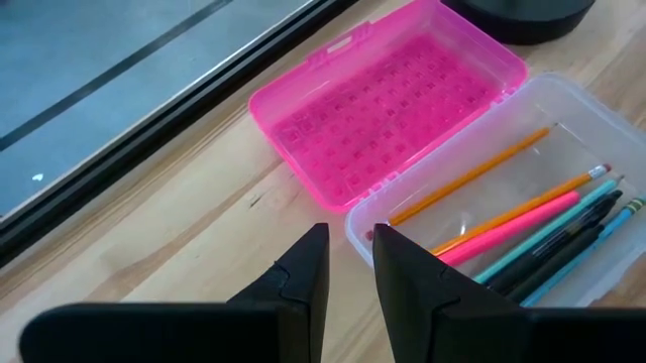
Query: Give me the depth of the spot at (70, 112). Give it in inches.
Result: 57in
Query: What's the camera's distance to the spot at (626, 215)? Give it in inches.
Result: 10in
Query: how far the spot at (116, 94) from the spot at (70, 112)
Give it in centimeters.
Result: 21cm
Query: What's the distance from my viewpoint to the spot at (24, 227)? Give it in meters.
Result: 0.27m
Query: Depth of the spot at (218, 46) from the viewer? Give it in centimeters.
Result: 155cm
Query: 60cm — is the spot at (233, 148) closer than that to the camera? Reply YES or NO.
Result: YES
